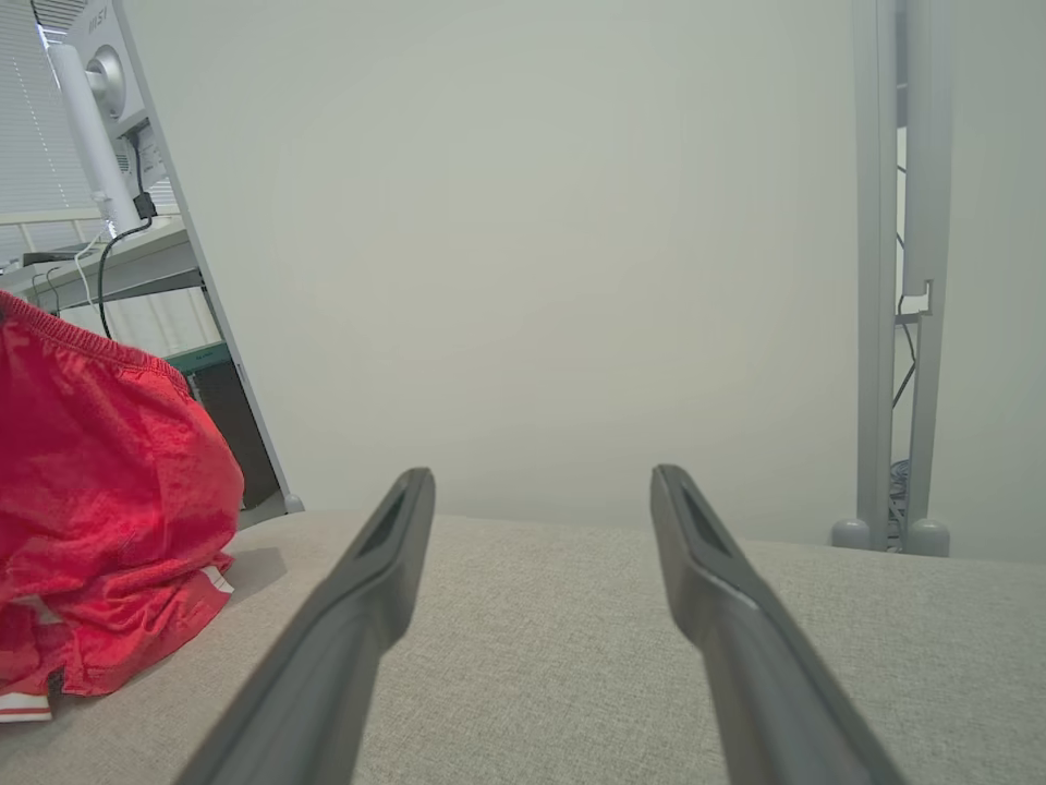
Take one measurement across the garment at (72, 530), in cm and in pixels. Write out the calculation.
Actual span ≈ 24.4 cm
Opposite edges: (7, 721), (135, 349)
Apparent span = √((135 - 7)² + (721 - 349)²) = 393 px
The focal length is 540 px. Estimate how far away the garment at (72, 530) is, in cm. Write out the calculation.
Depth = focal length · actual span / apparent span = 540 · 24.4 / 393 = 33.5 cm
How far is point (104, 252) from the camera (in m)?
0.979
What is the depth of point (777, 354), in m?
0.565
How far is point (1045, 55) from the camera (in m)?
0.399
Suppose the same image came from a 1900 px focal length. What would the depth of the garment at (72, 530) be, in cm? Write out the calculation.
Depth = focal length · actual span / apparent span = 1900 · 24.4 / 393 = 118.0 cm
